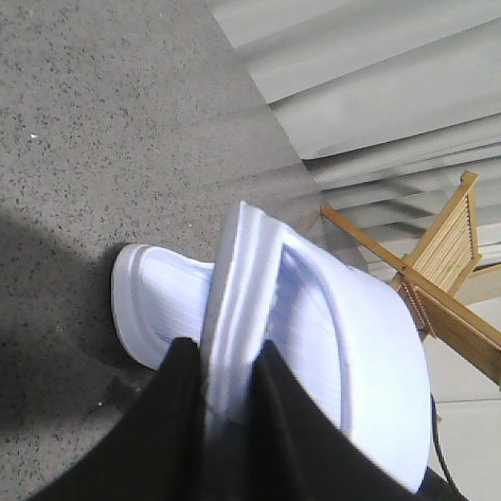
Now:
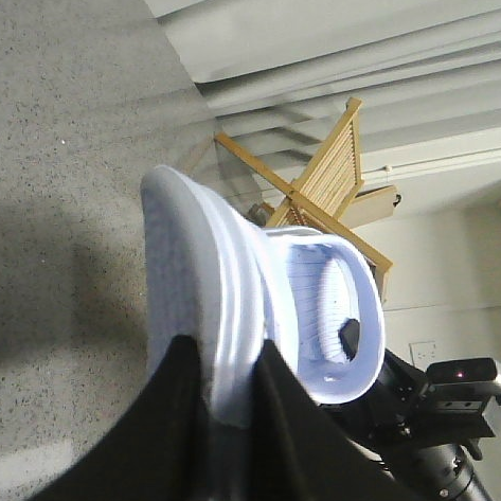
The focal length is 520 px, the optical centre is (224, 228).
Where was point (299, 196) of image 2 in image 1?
[411, 272]
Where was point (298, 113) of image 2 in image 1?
[407, 186]
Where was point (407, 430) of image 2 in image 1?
out of view
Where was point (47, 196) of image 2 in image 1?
hidden
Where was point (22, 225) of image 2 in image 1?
hidden
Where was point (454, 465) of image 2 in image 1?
out of view
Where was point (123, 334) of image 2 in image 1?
hidden
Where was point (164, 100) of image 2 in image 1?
[276, 179]
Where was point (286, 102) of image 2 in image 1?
[395, 175]
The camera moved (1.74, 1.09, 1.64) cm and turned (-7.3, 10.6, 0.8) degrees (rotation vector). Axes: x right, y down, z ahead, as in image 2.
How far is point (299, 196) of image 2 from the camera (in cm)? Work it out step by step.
In image 1: (411, 272)
Lens distortion: small
Corrected for the turn = (411, 272) rotated by (7.3, -10.6, -0.8) degrees = (308, 203)
Shift in x = 308 - 299 = 9 px, too small to triangulate
Estimated depth ≈ 91.6 cm
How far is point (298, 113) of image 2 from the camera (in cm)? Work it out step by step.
In image 1: (407, 186)
Lens distortion: small
Corrected for the turn = (407, 186) rotated by (7.3, -10.6, -0.8) degrees = (306, 120)
Shift in x = 306 - 298 = 8 px, too small to triangulate
Estimated depth ≈ 108.3 cm
